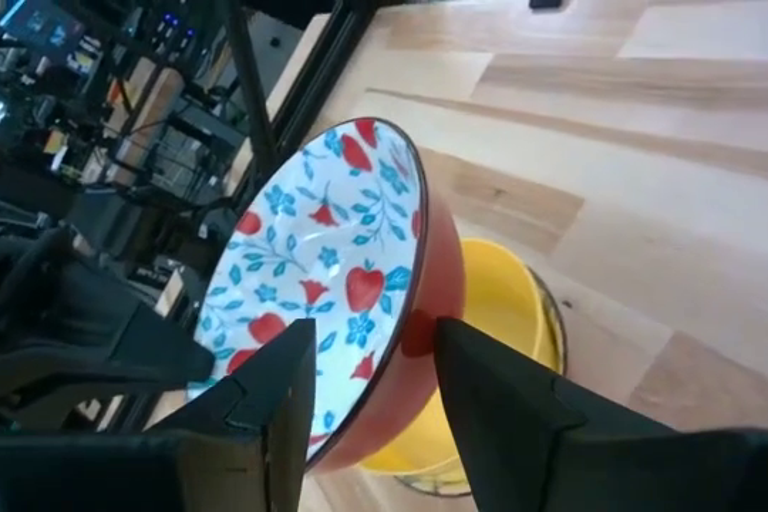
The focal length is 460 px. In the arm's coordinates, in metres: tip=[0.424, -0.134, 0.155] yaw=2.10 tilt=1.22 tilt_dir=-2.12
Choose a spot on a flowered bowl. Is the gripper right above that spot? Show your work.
Flowered bowl: pixel (342, 256)
Spot straight below the gripper: (669, 445)
Gap right in the picture: about -0.038 m
Gap up in the picture: about 0.056 m
Picture right, in the arm's axes = (cos(yaw), sin(yaw)) = (cos(2.10), sin(2.10)) = (-0.505, 0.863)
Picture up, in the arm's axes = (-sin(yaw), cos(yaw)) = (-0.863, -0.505)
Move = gap right * picture right + gap up * picture up = -0.038 * (-0.505, 0.863) + 0.056 * (-0.863, -0.505) = (-0.029, -0.061) m
Goal = tip + move = (0.424, -0.134) + (-0.029, -0.061) = (0.395, -0.195) m
Length of the move = sqrt((-0.029)^2 + (-0.061)^2) = 0.068 m
Lined up (within 0.02 m)? 0.068 >= 0.02, so no
